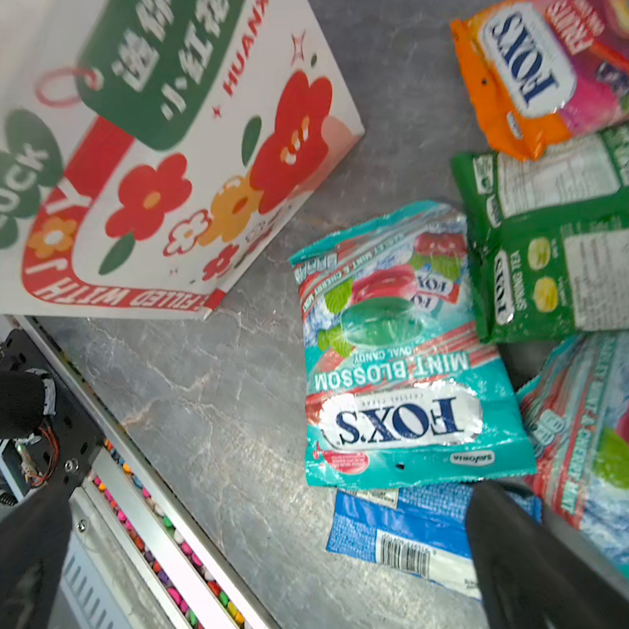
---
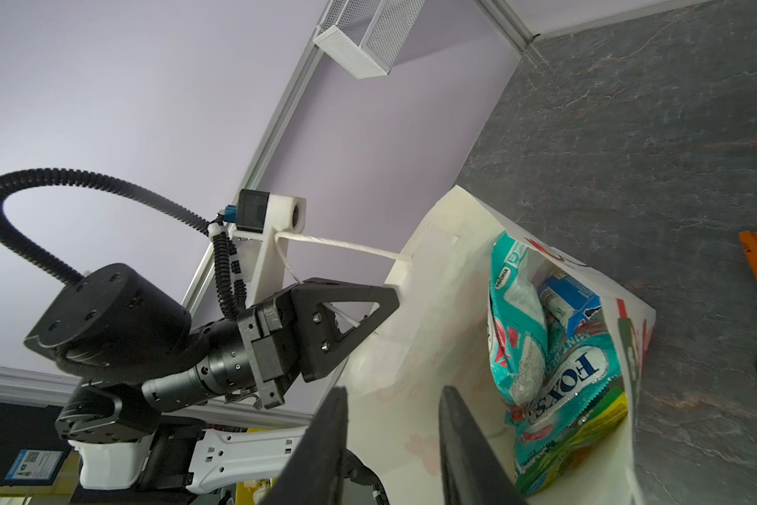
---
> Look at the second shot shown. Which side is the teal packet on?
Right.
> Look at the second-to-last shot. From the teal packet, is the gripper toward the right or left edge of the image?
Left.
